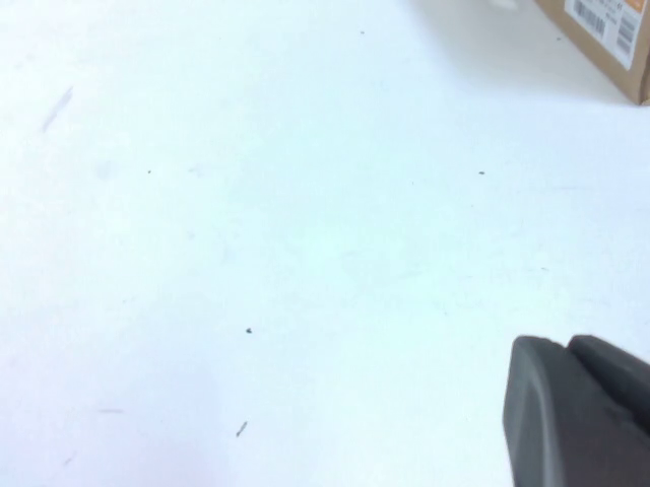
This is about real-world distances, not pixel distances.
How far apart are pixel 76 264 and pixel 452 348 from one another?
209mm

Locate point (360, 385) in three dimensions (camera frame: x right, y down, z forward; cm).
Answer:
(1.7, 5.8, 26.6)

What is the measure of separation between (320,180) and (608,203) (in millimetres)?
160

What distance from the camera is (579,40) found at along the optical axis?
445 mm

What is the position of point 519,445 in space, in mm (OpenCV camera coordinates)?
(34, 33, 106)

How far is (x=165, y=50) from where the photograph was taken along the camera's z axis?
52.5 cm

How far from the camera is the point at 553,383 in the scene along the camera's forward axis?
0.096 metres

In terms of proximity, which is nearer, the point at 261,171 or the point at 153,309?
the point at 153,309

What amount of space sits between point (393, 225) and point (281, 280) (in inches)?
2.75

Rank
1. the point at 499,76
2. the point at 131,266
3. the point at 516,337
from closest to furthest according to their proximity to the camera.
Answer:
the point at 516,337, the point at 131,266, the point at 499,76

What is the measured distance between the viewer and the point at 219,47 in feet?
1.699

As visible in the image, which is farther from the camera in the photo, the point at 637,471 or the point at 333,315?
the point at 333,315

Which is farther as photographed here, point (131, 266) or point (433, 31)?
point (433, 31)

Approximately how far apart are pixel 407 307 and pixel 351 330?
29 mm

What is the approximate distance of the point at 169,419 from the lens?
264mm

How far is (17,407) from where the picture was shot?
27.8cm

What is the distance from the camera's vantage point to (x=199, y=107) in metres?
0.451

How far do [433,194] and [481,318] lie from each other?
0.093m

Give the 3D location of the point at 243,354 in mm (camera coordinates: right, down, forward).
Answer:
(-36, 48, 284)

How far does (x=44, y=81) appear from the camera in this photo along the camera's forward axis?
20.02 inches

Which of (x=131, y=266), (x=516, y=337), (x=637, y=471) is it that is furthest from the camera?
(x=131, y=266)

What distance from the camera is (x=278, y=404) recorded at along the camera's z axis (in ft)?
0.865

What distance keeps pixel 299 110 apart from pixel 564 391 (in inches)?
14.31
